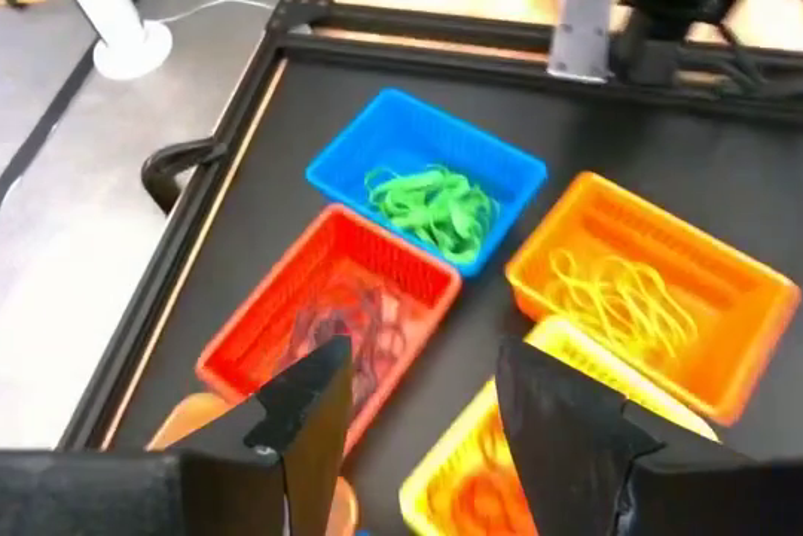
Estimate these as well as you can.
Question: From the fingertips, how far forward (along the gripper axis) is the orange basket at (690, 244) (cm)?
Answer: It's 23.0 centimeters.

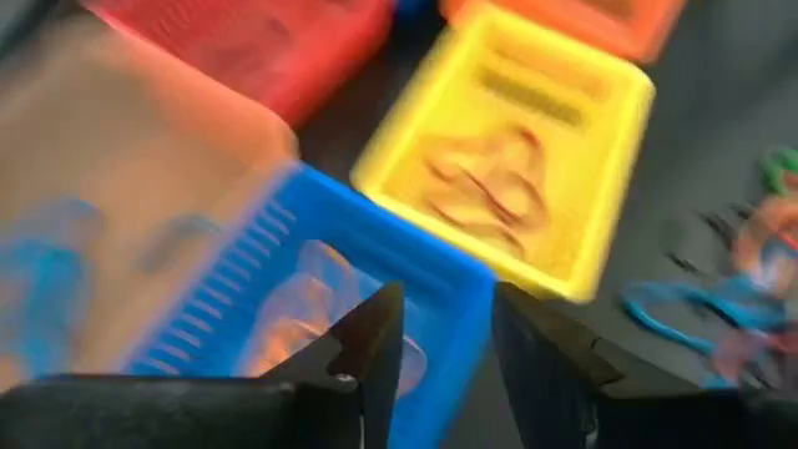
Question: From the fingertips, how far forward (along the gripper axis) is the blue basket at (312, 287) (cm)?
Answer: It's 9.7 centimeters.

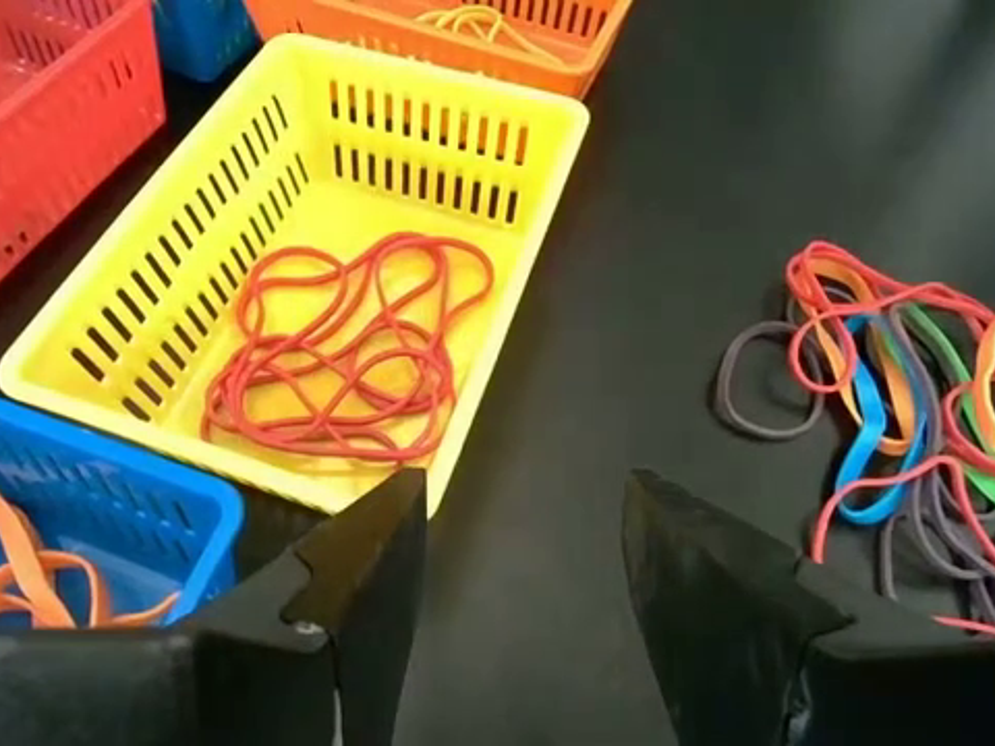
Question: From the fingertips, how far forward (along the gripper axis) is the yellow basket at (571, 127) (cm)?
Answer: It's 13.2 centimeters.

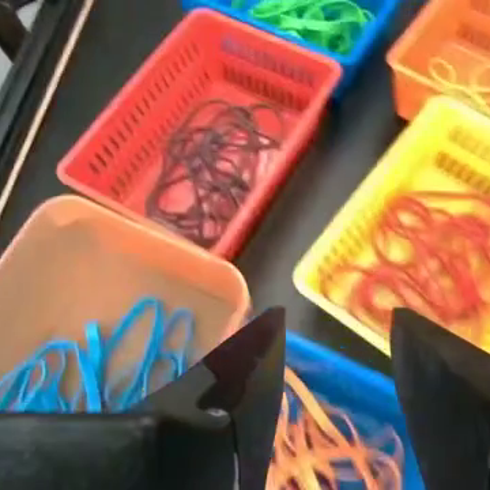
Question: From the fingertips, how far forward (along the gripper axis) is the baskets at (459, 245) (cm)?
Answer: It's 17.5 centimeters.

